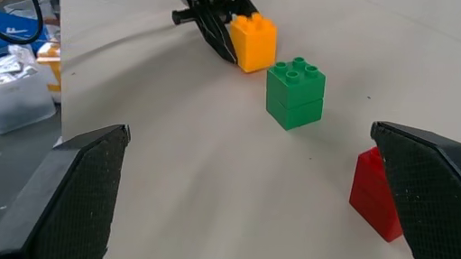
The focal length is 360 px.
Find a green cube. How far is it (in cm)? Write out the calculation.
Pixel: (296, 82)
Edge pixels: (267, 90), (323, 74)
Span in pixels = √((323 − 267)² + (90 − 74)²) = 58 px
Real span ≈ 4.3 cm
Distance from the camera = focal length × real span / span in pixels = 360 × 4.3 / 58 = 26.7 cm
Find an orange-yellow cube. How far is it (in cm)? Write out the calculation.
Pixel: (253, 34)
Edge pixels: (250, 18), (262, 67)
Span in pixels = √((262 − 250)² + (67 − 18)²) = 50 px
Real span ≈ 4.7 cm
Distance from the camera = focal length × real span / span in pixels = 360 × 4.7 / 50 = 33.8 cm
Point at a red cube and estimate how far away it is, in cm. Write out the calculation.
Pixel: (372, 198)
Edge pixels: (358, 157), (381, 236)
Span in pixels = √((381 − 358)² + (236 − 157)²) = 82 px
Real span ≈ 4.3 cm
Distance from the camera = focal length × real span / span in pixels = 360 × 4.3 / 82 = 18.9 cm
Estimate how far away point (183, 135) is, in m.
0.262
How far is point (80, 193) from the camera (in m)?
0.071
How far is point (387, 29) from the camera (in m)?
0.399
